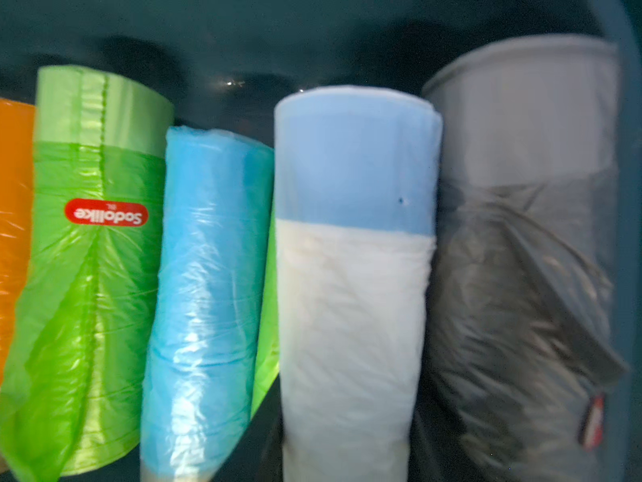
Prompt: Is it more than 6 in from the camera to pixel [155, 104]?
(1) Yes
(2) No
Response: 2

Prompt: Is it more than 1 in from the camera to pixel [395, 218]?
(1) Yes
(2) No
Response: 1

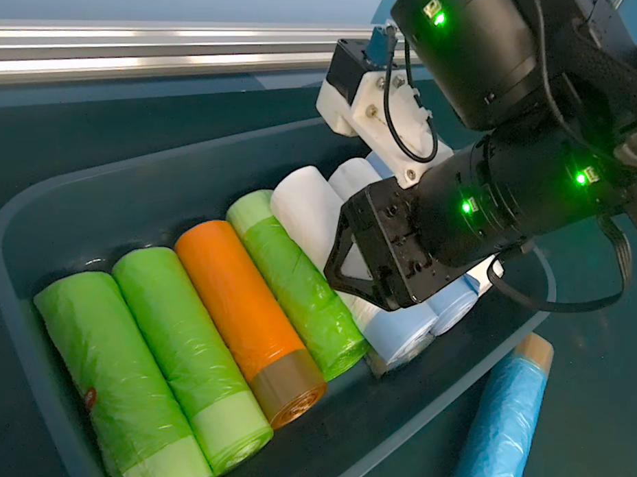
Prompt: Is it more than 10 in from the camera to pixel [558, 59]?
(1) No
(2) Yes
Response: 1

Prompt: Is it more than 6 in from the camera to pixel [423, 245]?
(1) Yes
(2) No
Response: 1

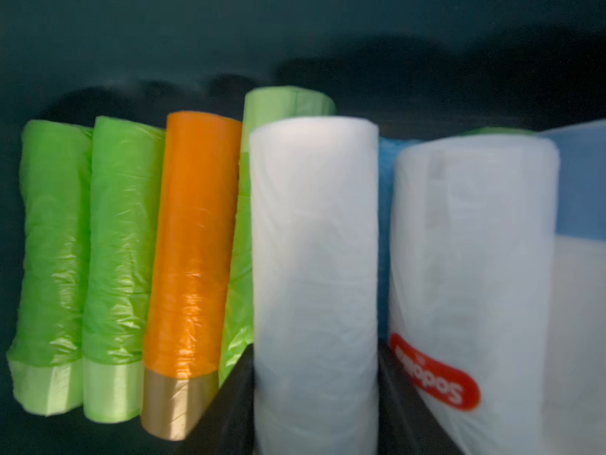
Prompt: Is it more than 3 in from the camera to pixel [354, 131]?
(1) No
(2) Yes
Response: 1

Prompt: Is it more than 7.9 in from the camera to pixel [186, 421]?
(1) Yes
(2) No
Response: 2

